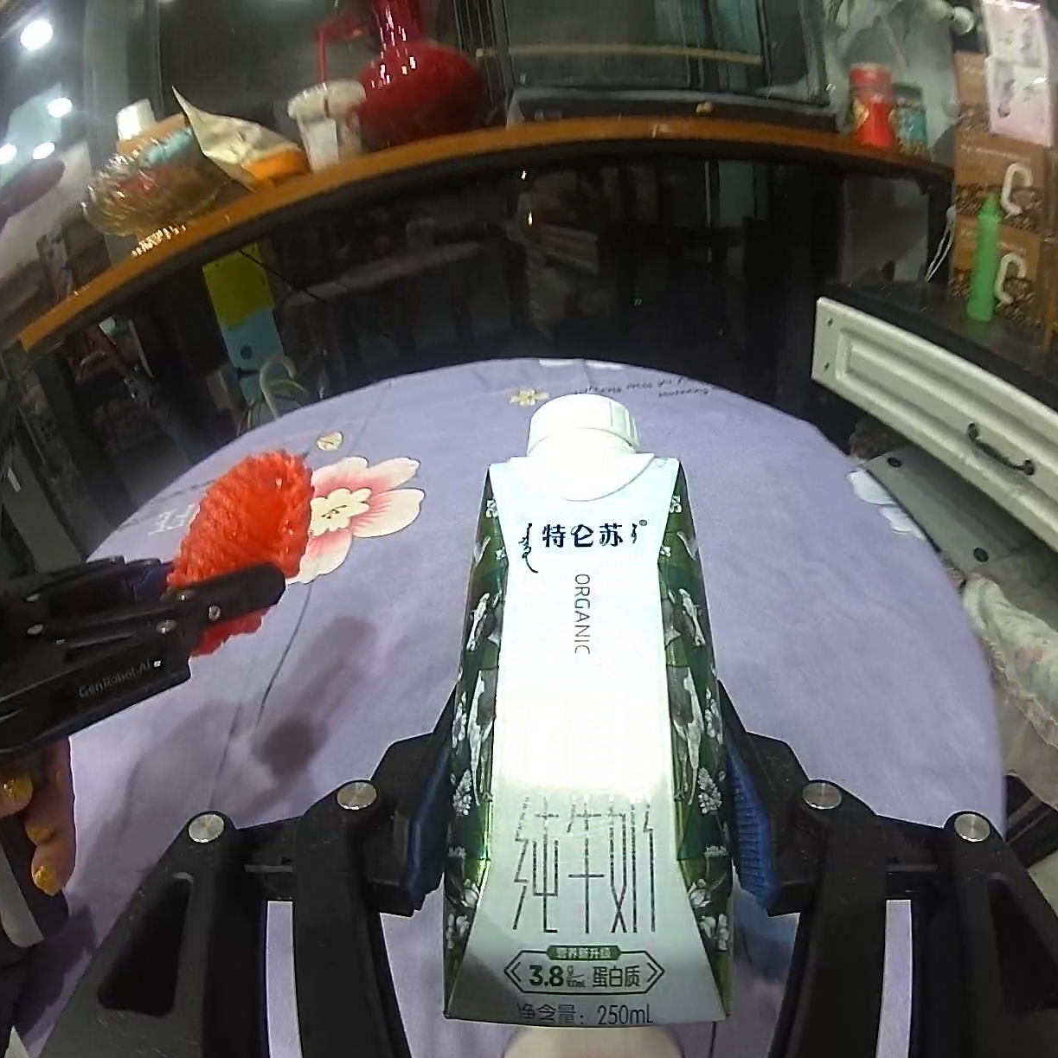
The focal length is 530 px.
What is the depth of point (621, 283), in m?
1.52
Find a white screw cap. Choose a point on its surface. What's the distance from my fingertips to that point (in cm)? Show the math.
Where the fingertips would meet: at (592, 705), depth ≈ 12.9 cm
White screw cap: at (581, 420), depth ≈ 12.2 cm
Forward = object depth - fingertip depth = 12.2 - 12.9 = -0.7 cm
Right of the fingertips ≈ -0.3 cm
Down from the fingertips ≈ -6.9 cm
Straight-line distance = √(forward² + right² + down²) = √((-0.7)² + (-0.3)² + (-6.9)²) = 6.9 cm
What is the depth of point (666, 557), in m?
0.10
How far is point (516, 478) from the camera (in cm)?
11.5
